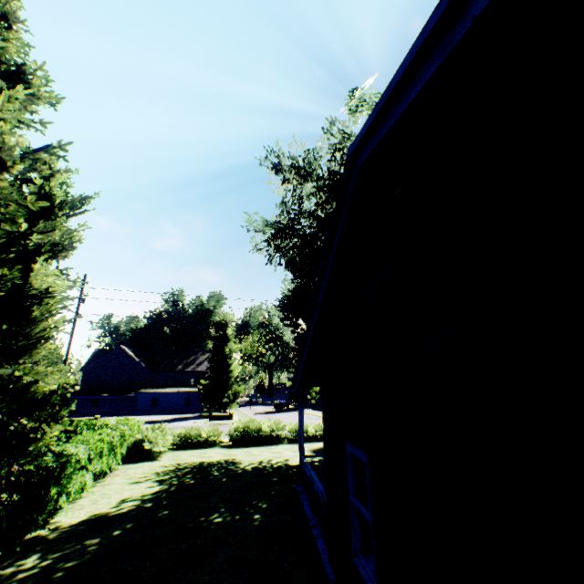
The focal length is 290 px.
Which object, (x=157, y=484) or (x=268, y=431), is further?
(x=268, y=431)

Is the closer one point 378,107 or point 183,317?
point 378,107

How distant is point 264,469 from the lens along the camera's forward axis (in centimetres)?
1364

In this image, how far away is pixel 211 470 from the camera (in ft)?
44.5

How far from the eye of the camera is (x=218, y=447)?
1895cm

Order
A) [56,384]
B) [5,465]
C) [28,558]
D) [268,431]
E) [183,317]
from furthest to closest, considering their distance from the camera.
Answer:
[183,317] > [268,431] > [56,384] > [5,465] > [28,558]

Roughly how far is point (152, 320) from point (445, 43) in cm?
8176

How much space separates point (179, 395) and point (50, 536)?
4364 cm

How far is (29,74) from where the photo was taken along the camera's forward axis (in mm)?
7695

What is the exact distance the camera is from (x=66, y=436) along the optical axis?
17750mm

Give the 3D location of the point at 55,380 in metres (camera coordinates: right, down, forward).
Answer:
(-7.89, 2.94, 9.73)

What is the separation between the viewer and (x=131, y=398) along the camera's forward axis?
165 ft

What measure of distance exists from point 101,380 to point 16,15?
2140 inches

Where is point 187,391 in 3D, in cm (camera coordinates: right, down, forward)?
(-1732, 1641, 4841)

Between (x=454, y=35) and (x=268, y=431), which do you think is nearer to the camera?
(x=454, y=35)

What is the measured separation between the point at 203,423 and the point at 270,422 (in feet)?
49.1

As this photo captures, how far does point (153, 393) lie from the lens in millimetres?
47125

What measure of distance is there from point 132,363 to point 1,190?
51807 millimetres

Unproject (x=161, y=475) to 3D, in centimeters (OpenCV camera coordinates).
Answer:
(-568, 804, 1277)

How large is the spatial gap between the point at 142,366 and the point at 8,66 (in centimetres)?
5185

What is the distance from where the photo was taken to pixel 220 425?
3047cm

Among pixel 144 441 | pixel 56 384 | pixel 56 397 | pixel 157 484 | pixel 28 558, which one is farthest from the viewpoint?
pixel 144 441

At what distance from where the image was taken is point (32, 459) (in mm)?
8102
